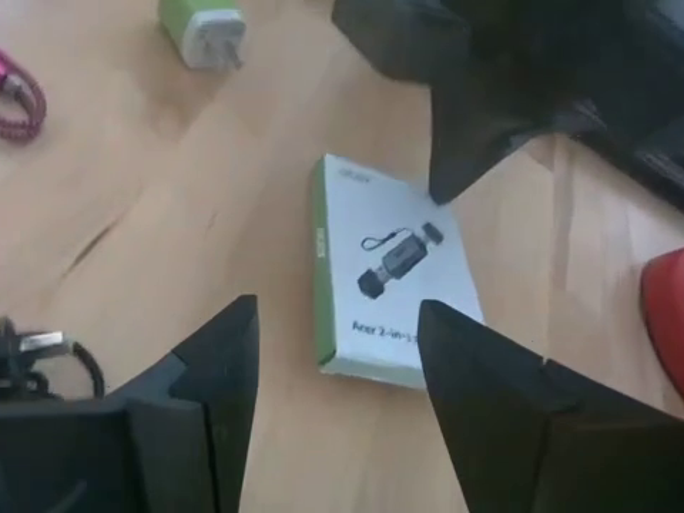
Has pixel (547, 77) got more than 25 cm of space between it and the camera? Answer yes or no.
no

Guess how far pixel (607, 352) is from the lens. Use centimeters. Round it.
30 cm

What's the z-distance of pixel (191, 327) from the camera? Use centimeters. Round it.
19 cm

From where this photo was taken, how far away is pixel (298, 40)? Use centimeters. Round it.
30 cm

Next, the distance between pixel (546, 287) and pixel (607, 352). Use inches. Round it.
2 in

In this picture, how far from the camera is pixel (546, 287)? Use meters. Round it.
0.30 m

